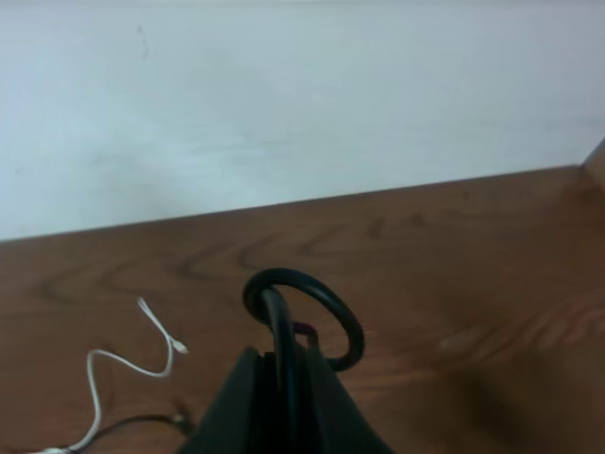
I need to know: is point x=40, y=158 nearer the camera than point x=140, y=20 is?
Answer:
No.
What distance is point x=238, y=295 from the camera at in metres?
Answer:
That's 0.61 meters.
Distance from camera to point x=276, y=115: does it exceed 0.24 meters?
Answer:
Yes.
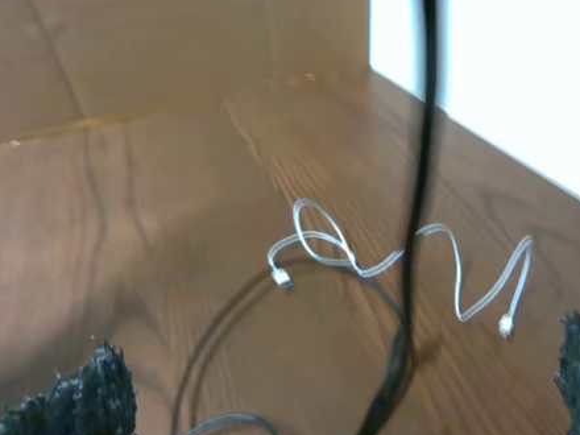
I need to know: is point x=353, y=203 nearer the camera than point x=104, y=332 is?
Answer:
No.
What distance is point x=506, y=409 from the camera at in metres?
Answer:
That's 0.33 meters.
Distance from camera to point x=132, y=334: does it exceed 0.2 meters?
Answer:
Yes.
